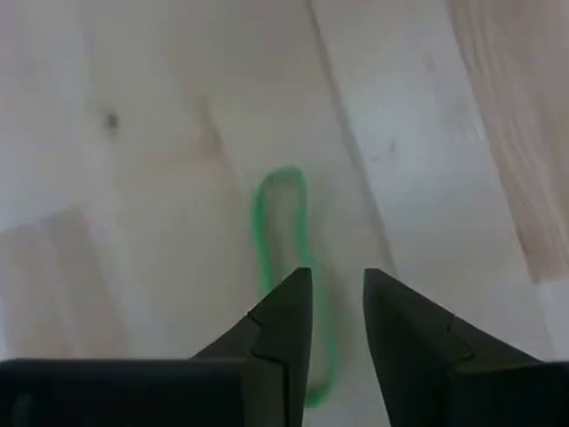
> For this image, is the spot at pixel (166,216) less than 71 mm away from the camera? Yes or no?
no
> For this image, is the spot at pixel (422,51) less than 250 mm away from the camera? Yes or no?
yes
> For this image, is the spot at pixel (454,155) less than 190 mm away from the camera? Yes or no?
yes
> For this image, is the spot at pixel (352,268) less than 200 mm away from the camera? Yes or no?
yes
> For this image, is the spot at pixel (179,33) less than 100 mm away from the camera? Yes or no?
no
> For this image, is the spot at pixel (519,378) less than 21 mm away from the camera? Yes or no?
no
